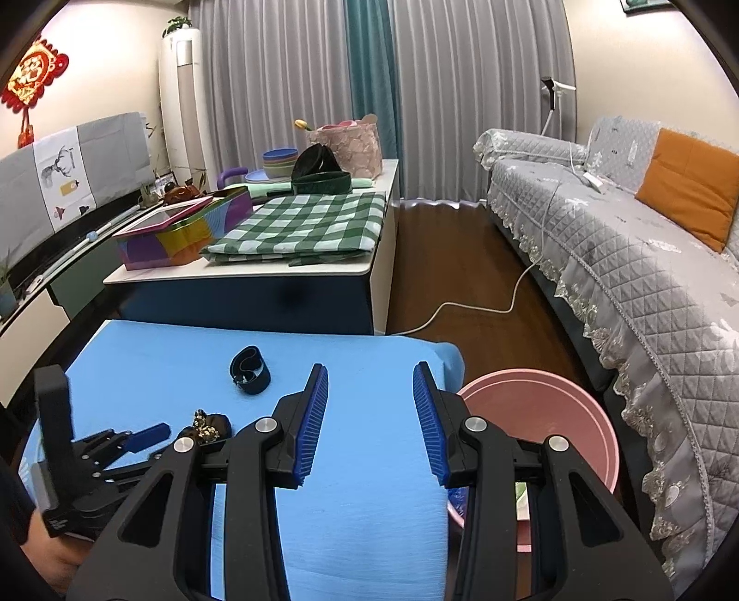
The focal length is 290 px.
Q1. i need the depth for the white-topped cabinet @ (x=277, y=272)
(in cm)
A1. 34.3

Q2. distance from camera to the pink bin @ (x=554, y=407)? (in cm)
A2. 32.7

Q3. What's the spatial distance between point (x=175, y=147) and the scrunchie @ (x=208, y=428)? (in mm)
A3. 2121

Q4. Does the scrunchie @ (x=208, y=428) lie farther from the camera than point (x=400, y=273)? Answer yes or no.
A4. no

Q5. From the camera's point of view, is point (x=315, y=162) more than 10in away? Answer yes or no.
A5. yes

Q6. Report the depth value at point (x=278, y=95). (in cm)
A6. 161.9

